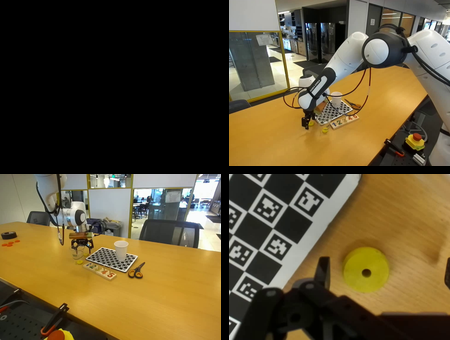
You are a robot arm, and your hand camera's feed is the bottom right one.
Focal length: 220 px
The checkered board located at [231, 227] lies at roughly 15cm from the camera.
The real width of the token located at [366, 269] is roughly 3cm.
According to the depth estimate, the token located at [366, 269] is 17cm from the camera.
